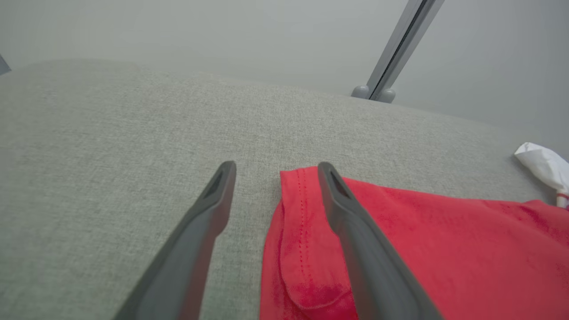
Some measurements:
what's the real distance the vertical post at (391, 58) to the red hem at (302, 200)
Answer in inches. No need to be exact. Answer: about 20 inches
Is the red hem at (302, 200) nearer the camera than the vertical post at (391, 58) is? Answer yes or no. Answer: yes
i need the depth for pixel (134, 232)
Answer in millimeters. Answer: about 126 millimeters
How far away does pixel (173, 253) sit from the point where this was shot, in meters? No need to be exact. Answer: about 0.06 meters
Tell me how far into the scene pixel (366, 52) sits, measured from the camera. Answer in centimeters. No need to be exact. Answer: about 50 centimeters
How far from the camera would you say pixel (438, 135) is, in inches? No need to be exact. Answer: about 10 inches
